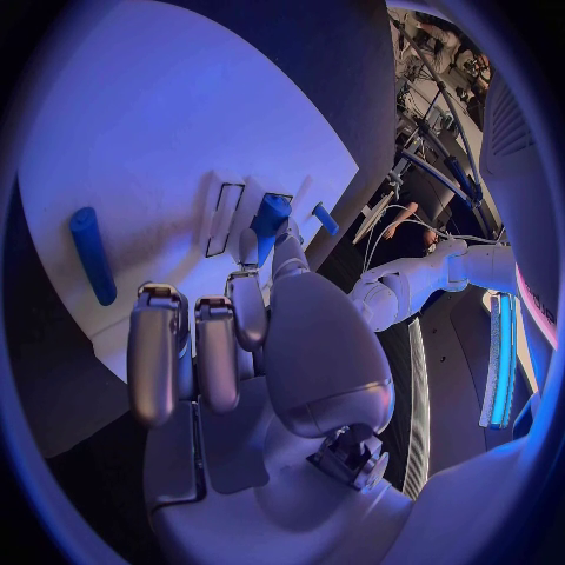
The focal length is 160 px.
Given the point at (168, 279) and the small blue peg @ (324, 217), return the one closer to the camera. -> That would be the point at (168, 279).
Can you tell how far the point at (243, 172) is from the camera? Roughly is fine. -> It's 0.11 meters away.
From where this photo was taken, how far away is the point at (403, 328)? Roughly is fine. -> About 2.23 meters.
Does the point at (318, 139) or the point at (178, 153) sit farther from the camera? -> The point at (318, 139) is further away.
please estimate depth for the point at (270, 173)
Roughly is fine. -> Its depth is about 0.13 meters.
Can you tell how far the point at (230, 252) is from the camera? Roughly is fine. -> Its depth is about 0.14 meters.
